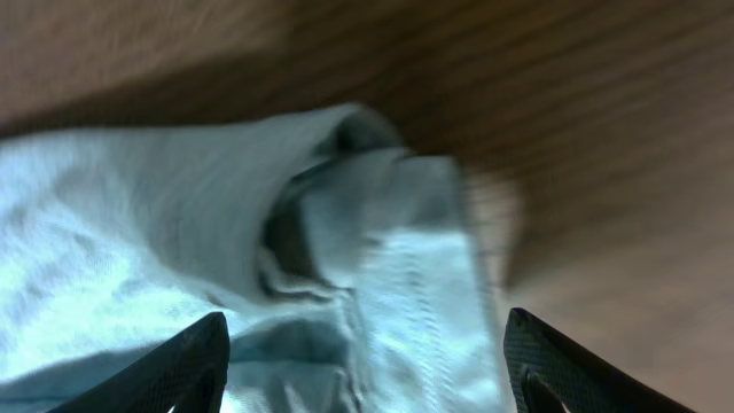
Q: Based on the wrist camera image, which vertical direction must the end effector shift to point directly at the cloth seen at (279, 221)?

Up

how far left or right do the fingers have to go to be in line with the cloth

Left: 2.0cm

